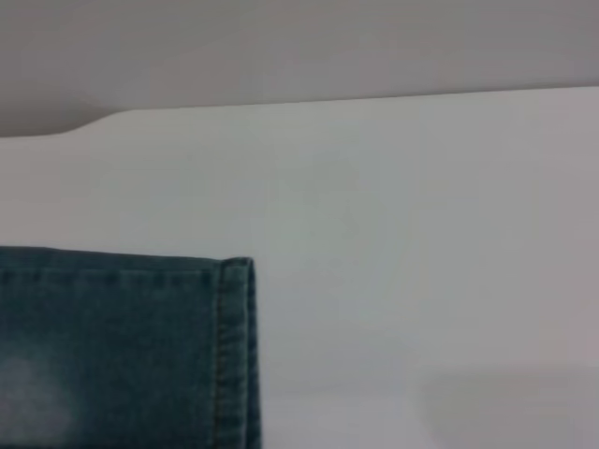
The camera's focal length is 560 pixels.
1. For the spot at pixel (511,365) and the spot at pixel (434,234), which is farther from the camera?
the spot at pixel (434,234)
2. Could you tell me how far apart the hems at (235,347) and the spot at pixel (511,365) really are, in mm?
around 147 mm
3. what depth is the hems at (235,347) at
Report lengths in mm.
around 307 mm
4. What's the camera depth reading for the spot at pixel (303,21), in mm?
around 388 mm
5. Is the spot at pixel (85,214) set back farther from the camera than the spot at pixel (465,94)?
no
